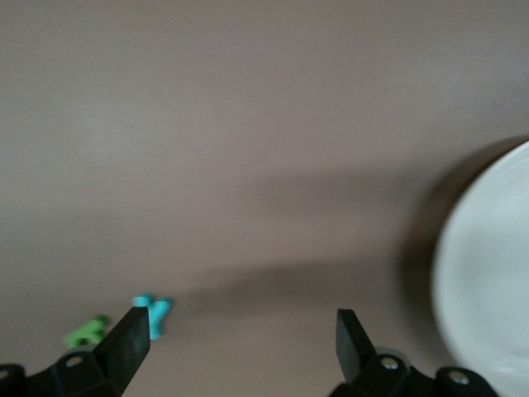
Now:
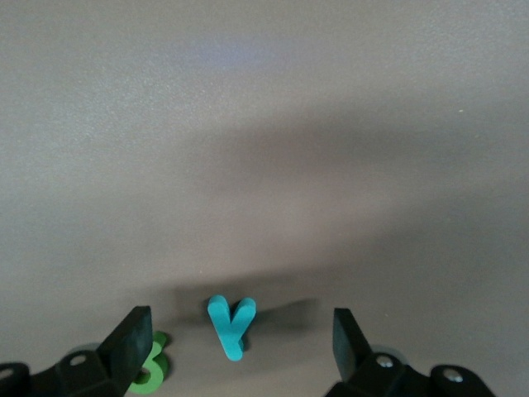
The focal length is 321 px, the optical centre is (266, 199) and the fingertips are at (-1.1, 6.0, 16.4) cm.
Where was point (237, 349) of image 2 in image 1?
[156, 332]
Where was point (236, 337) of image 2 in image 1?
[155, 324]
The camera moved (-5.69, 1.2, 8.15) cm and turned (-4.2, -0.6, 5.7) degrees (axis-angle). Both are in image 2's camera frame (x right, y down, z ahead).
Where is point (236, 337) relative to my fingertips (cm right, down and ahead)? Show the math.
Same point in image 1: (155, 324)
Lens distortion: small
With the camera's turn undone = (155, 324) rotated by (4.2, 0.6, -5.7) degrees = (173, 307)
Parallax in x = 173 - 236 = -63 px
Pixels from centre = 173 - 266 = -93 px
Depth = (focal length * move right - pixels from centre * move ahead) / parallax = (321 * (-5.69) - (-93) * 8.15) / (-63) = (-1826.49 - (-757.95)) / (-63) = -1068.54 / (-63) = 17.0 cm
Right of the camera = (x - centre x) * depth / focal length = (236 - 266) * 17.0 / 321 = -1.6 cm
Down from the camera = (y - centre y) * depth / focal length = (337 - 199) * 17.0 / 321 = 7.3 cm
From the fingertips = (right, down, depth) - fingertips = (-1.6, 7.3, 17.0) - (-1.1, 6.0, 16.4) = (-0.5, 1.3, 0.6) cm
Between the fingers? maybe
